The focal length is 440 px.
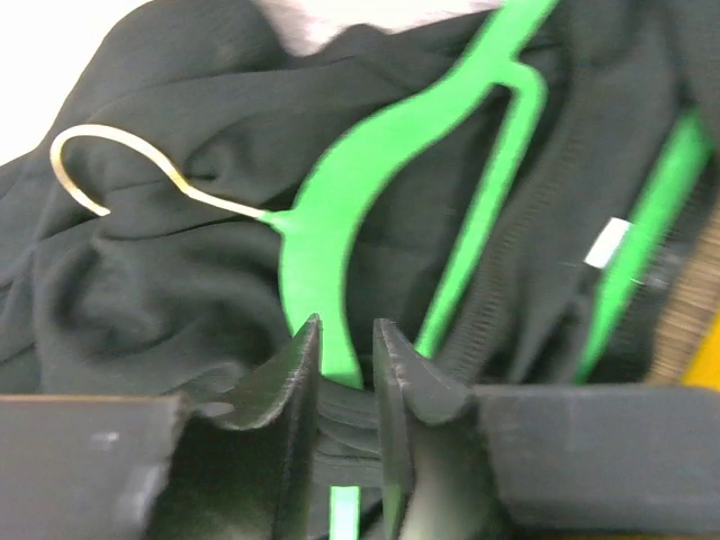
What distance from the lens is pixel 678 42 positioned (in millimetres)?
155

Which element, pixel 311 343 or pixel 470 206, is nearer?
pixel 311 343

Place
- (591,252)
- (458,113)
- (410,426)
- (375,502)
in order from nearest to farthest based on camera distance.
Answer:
(410,426) → (458,113) → (591,252) → (375,502)

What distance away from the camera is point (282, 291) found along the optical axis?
166 mm

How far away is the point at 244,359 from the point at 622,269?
0.485 ft

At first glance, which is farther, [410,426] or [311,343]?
[311,343]

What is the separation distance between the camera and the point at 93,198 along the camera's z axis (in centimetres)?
16.1

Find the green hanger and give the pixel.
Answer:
(336,225)

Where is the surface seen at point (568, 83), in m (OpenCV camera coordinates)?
(0.075, -0.068, 0.159)

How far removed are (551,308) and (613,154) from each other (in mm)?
63

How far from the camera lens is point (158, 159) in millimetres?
141

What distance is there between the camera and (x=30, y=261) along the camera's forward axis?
0.181 meters

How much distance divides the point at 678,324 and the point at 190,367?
187mm

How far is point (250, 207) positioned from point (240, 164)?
0.63 inches

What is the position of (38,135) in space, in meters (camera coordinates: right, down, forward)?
(-0.154, -0.065, 0.209)

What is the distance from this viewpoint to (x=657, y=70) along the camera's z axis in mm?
160

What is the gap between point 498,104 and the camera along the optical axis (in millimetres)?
166

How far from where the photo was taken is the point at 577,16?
0.157 meters
